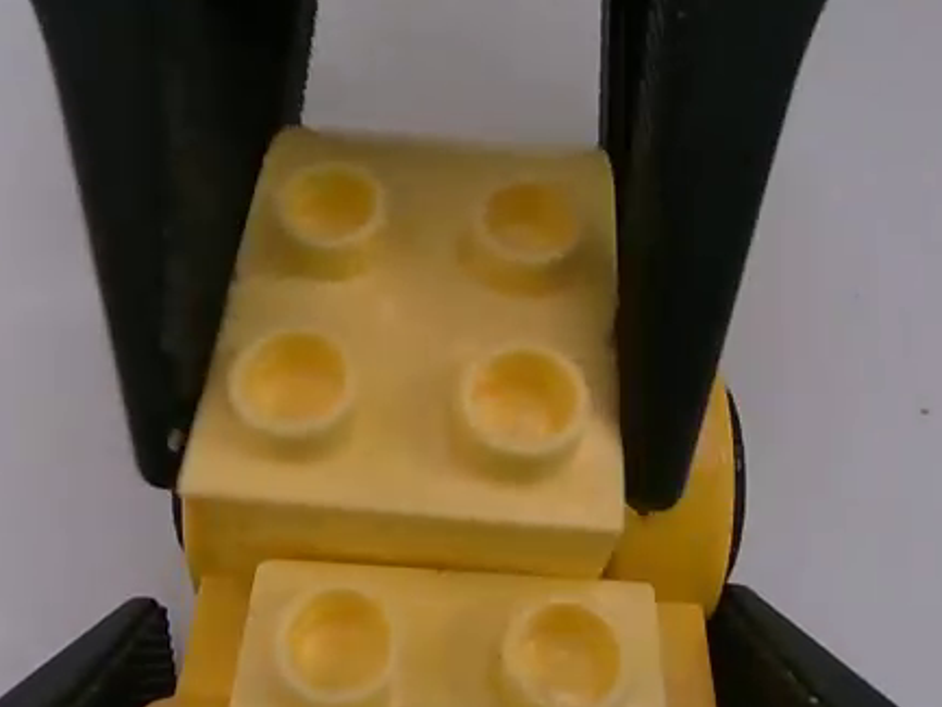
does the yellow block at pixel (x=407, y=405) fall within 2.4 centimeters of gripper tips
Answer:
No
